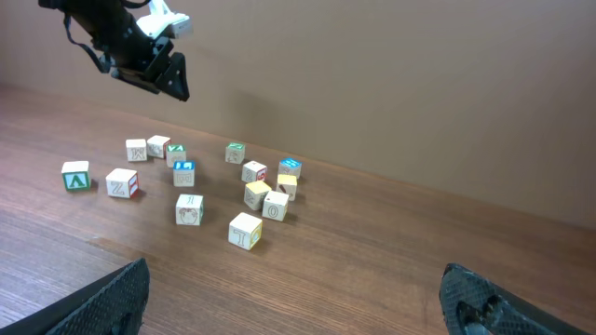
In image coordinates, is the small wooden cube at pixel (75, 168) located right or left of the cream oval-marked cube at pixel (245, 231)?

left

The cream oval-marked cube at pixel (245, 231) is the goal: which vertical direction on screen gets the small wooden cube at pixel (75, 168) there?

down

